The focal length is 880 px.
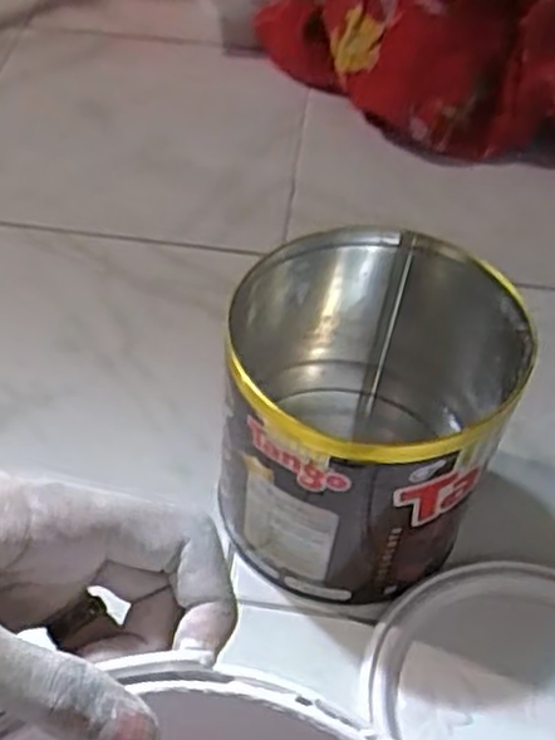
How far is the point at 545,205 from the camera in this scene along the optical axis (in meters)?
0.778

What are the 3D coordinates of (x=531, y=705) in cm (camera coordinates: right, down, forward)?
(13.6, 18.1, 47.4)

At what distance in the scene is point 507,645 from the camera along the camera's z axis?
493mm

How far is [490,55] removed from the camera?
782 mm

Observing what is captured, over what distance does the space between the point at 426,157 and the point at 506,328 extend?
37.3 cm

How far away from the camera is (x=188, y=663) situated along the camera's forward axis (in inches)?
9.19

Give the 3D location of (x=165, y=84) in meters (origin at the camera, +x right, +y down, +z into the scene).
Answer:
(-0.111, -0.274, 0.869)

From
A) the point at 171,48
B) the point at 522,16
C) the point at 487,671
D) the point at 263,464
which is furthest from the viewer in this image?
the point at 171,48

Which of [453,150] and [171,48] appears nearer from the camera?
[453,150]

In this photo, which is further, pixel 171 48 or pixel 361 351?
pixel 171 48

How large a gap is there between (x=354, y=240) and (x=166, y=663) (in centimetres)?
31.3

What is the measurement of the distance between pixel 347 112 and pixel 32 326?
1.220ft

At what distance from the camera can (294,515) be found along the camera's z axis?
0.447 m

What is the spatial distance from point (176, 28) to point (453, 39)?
309mm

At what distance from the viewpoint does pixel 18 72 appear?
0.869m

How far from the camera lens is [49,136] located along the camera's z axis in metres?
0.808

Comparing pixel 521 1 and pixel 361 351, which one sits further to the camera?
pixel 521 1

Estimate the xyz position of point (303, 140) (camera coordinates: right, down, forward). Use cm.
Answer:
(2.0, -20.4, 81.3)

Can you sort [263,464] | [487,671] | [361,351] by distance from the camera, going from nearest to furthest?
[263,464], [487,671], [361,351]

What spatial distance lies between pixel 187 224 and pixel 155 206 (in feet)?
0.121

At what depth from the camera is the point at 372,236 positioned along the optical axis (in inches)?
19.65

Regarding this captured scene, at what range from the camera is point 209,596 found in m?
0.246

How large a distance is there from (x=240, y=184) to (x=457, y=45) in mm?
213
